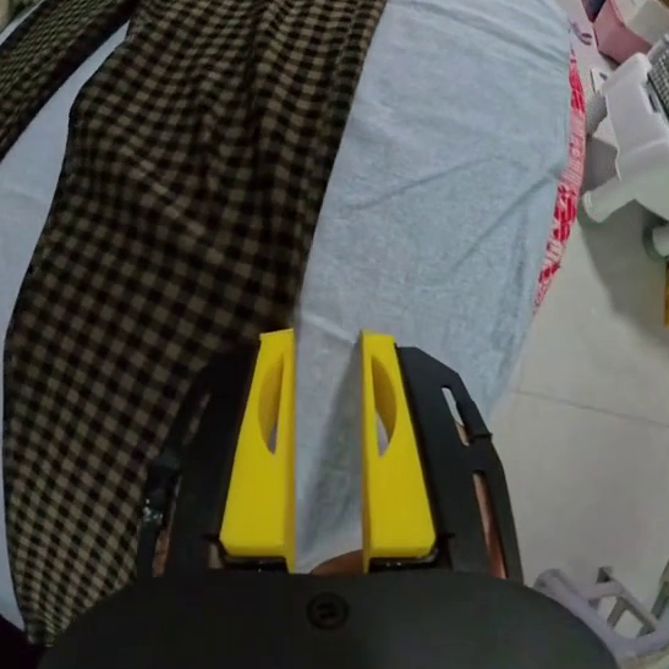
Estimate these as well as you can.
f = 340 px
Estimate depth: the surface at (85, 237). Roughly 24.8 centimetres.
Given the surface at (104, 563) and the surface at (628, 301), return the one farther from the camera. I think the surface at (628, 301).
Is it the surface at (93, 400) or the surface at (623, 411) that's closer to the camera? The surface at (93, 400) is nearer the lens.
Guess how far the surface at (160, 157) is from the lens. 25.4 centimetres from the camera.
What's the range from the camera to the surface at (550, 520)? Roughly 121.7 centimetres.
